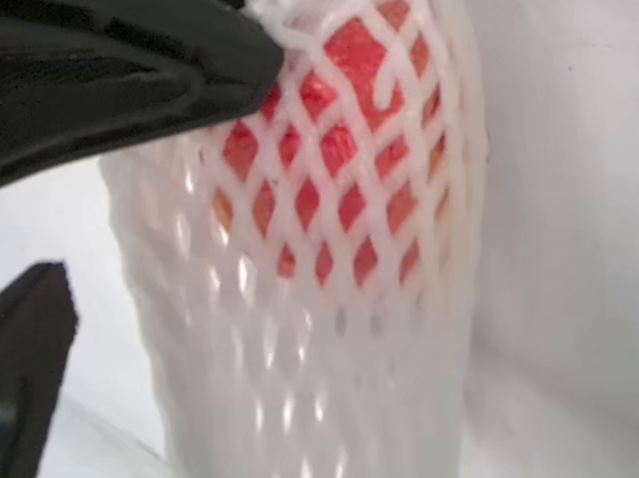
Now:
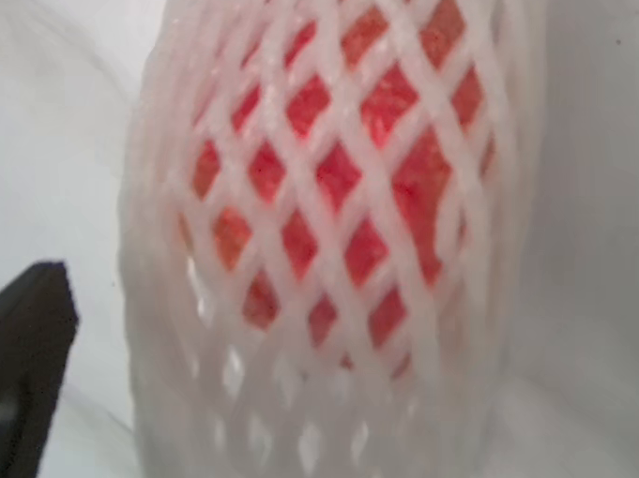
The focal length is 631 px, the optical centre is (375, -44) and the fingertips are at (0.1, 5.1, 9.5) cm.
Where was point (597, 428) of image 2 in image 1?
[581, 411]
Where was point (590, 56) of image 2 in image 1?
[549, 80]
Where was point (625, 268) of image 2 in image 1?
[590, 261]
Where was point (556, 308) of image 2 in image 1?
[538, 304]
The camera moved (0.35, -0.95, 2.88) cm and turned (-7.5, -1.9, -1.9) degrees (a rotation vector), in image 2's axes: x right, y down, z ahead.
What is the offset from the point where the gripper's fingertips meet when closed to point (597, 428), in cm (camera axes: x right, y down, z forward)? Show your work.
Same point in image 1: (581, 411)
Lens distortion: small
Corrected for the turn = (581, 411) rotated by (7.5, 1.9, 1.9) degrees = (574, 306)
Parallax in y = 306 - 428 = -122 px
Pixels from centre = 306 - (-44) = 350 px
Depth = (focal length · move down - pixels from centre · move ahead) / parallax = (631 · (-0.95) - 350 · 2.88) / (-122) = (-599.45 - 1008) / (-122) = -1607.45 / (-122) = 13.2 cm
Right of the camera ≈ 4.7 cm
Down from the camera ≈ 9.2 cm
Offset = (right, down, depth) - fingertips = (4.7, 9.2, 13.2) - (0.1, 5.1, 9.5) = (4.6, 4.1, 3.7) cm
Is that point where the fingertips would close? no
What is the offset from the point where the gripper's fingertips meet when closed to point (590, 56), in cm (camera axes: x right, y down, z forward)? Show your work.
Same point in image 1: (549, 80)
Lens distortion: small
Corrected for the turn = (549, 80) rotated by (7.5, 1.9, 1.9) degrees = (566, 3)
Parallax in y = 3 - 56 = -53 px
Pixels from centre = 3 - (-44) = 47 px
Depth = (focal length · move down - pixels from centre · move ahead) / parallax = (631 · (-0.95) - 47 · 2.88) / (-53) = (-599.45 - 135.36) / (-53) = -734.81 / (-53) = 13.9 cm
Right of the camera ≈ 4.7 cm
Down from the camera ≈ 2.0 cm
Offset = (right, down, depth) - fingertips = (4.7, 2.0, 13.9) - (0.1, 5.1, 9.5) = (4.6, -3.1, 4.4) cm
Is that point where the fingertips would close? no
